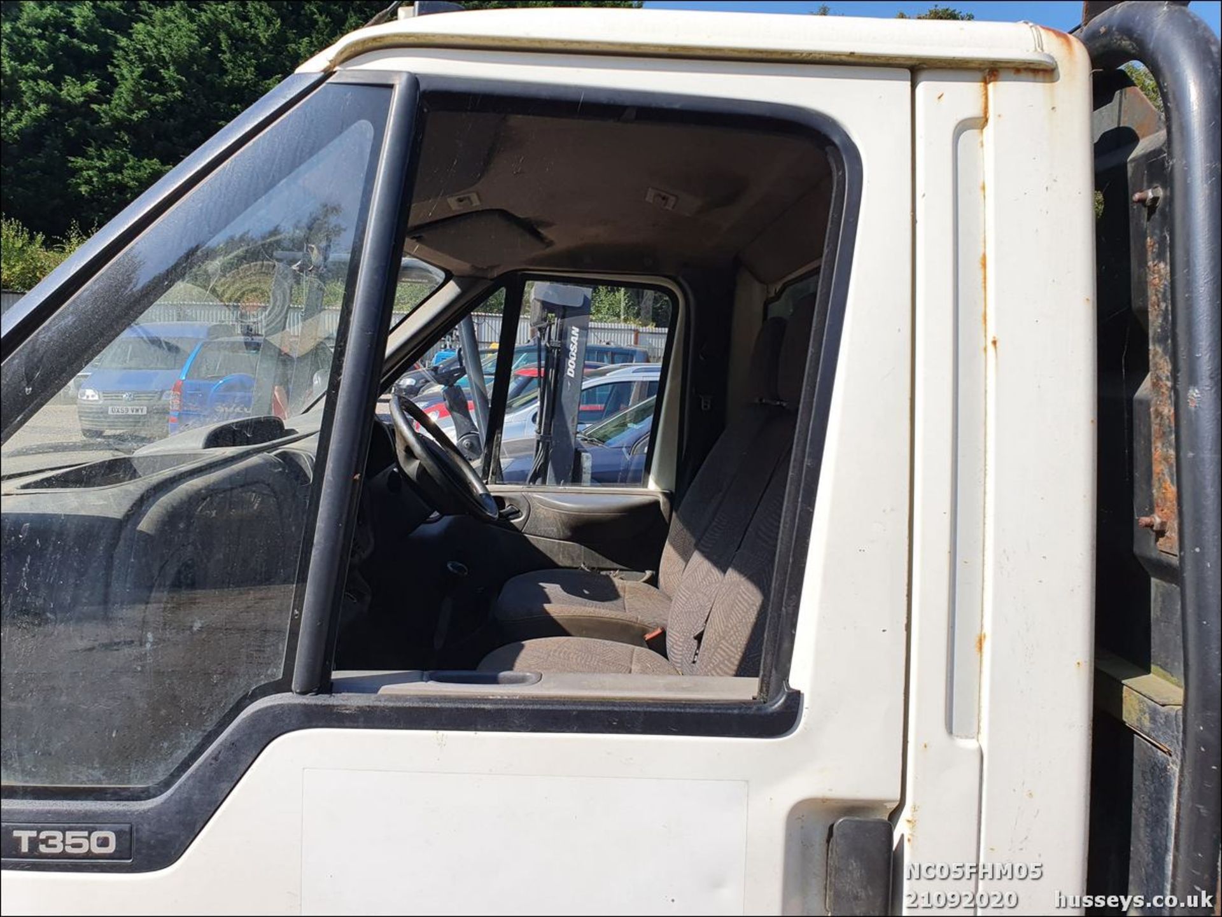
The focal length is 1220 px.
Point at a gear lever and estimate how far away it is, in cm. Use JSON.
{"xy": [447, 600], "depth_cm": 267.2}
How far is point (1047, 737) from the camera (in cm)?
135.7
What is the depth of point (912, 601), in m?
1.365
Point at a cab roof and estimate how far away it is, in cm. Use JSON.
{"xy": [708, 38], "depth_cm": 140.0}
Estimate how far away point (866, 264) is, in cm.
139.4
